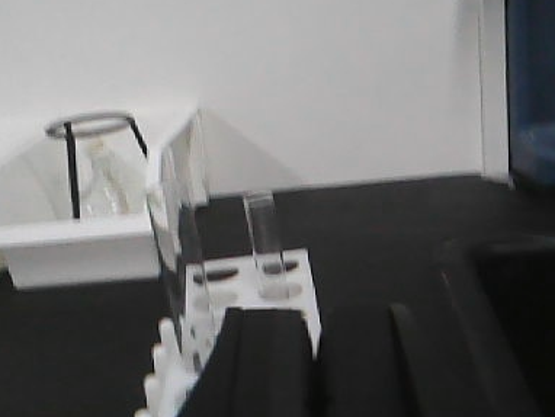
**In this picture, how far from the camera is the spot @ <175, 236> in meters?**
0.301

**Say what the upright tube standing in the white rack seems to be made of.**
It seems to be made of clear glass or clear plastic.

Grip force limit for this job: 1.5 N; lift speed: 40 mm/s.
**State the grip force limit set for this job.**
The grip force limit is 1.5 N.

**Is the surface at <554, 239> located more distant from the camera compared to the spot @ <262, 225>? Write 1 for yes and 0 for no.**
1

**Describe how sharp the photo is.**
The photo is soft and somewhat blurry, with little fine detail.

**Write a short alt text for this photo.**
A robot's wrist view of a white rack holding clear tubes on a black surface, with a white tray and a ring stand behind it.

**i need the depth for the surface at <236, 84>
Measure in meters.**
0.788

